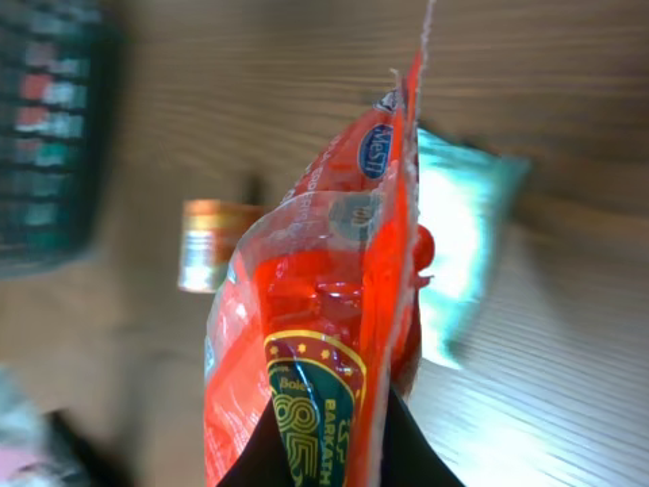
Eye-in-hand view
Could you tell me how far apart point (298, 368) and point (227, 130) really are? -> 37.7 centimeters
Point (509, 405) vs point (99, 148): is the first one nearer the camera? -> yes
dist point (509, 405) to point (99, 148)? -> 54.5 centimeters
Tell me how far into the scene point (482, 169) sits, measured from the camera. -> 24.4 centimeters
